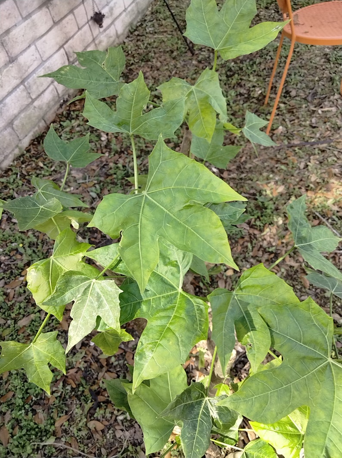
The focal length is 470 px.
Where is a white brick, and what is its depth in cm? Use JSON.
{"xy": [35, 112], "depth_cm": 173.6}
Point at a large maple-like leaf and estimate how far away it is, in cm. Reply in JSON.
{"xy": [167, 213], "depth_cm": 71.0}
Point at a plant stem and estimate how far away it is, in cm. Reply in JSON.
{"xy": [135, 165], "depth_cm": 80.3}
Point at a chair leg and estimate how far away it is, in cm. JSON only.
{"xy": [281, 86], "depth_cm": 166.2}
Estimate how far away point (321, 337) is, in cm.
71.0
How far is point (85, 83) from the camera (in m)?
0.88
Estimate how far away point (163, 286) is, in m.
0.77
